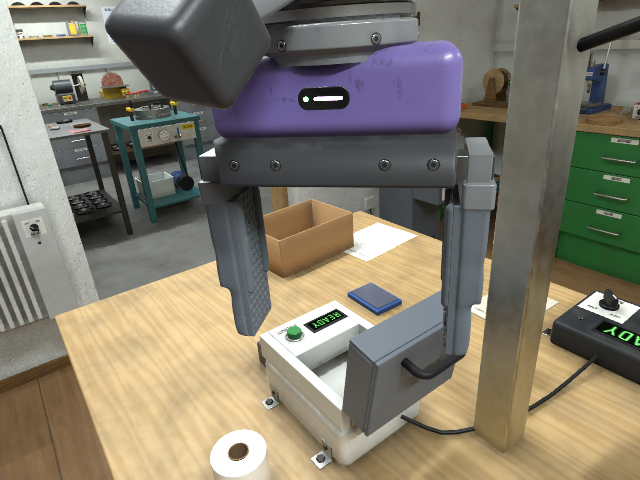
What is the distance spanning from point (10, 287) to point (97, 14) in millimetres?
4841

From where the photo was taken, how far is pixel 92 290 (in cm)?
215.2

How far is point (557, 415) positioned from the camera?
2.130ft

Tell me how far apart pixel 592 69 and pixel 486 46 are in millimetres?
938

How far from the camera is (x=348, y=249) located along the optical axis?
1196mm

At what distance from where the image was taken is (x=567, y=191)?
2.641m

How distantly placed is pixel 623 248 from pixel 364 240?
2.041 m

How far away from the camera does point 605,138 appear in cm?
239.4

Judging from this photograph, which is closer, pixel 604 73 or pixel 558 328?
pixel 558 328

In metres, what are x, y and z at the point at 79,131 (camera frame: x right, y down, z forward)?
(-1.757, -0.793, 3.260)

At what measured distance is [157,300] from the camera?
3.337 ft

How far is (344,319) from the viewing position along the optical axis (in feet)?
2.336

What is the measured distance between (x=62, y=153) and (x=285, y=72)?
18.809 ft

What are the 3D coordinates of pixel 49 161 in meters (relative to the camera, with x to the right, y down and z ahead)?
(-1.143, -0.332, 1.885)

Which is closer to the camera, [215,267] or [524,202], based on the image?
[524,202]

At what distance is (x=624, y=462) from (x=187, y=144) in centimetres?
589.4

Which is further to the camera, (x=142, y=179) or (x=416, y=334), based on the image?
(x=142, y=179)

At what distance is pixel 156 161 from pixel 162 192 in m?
2.168

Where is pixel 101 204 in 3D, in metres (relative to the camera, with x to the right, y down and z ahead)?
(-1.828, -0.297, 3.733)

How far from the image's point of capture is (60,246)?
200.9 centimetres

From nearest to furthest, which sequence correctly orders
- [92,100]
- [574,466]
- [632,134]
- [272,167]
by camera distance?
[272,167] < [574,466] < [632,134] < [92,100]

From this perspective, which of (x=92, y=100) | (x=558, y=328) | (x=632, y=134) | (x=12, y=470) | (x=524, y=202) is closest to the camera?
(x=524, y=202)

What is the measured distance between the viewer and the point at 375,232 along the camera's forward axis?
4.220ft
